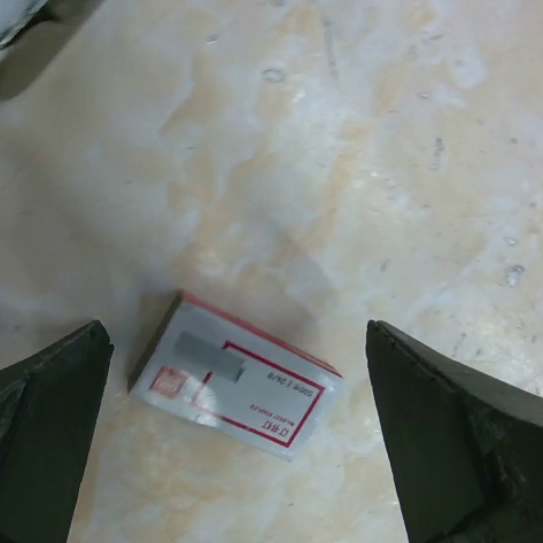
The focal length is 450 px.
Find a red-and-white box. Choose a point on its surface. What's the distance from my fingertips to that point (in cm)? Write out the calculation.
Where the fingertips would meet: at (238, 334), depth ~ 14.9 cm
Red-and-white box: at (215, 370), depth ~ 16.5 cm
Forward = object depth - fingertip depth = 16.5 - 14.9 = 1.6 cm
Right of the fingertips ~ -0.8 cm
Down from the fingertips ~ 1.5 cm
Straight-line distance = sqrt(forward**2 + right**2 + down**2) = sqrt(1.6**2 + (-0.8)**2 + 1.5**2) = 2.3 cm
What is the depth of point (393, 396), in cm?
12.3
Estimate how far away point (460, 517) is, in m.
0.085
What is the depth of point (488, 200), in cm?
17.7
